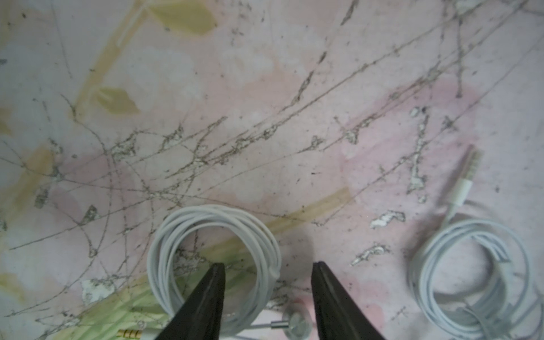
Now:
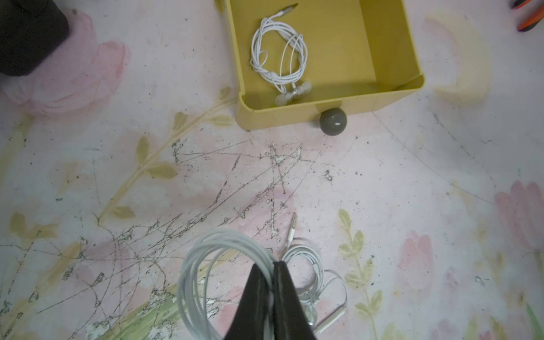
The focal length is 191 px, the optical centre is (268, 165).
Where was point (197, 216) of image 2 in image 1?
[257, 126]
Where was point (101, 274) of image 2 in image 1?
[92, 208]
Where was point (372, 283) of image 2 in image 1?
out of view
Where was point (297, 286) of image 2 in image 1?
[439, 292]
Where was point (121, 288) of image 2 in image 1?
[126, 235]
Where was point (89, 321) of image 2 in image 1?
[85, 276]
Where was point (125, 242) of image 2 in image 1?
[125, 160]
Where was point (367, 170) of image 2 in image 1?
out of view
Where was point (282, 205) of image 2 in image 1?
[448, 124]
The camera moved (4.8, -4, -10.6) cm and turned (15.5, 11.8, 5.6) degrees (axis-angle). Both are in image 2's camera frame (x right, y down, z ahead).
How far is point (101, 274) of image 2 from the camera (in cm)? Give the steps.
Same point in image 1: (92, 208)
Lens distortion: small, but non-square pixels can throw off triangulation
Estimated depth ≈ 17.4 cm
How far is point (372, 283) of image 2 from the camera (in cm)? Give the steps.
Same point in image 1: out of view, so can't triangulate
Estimated depth ≈ 22.5 cm
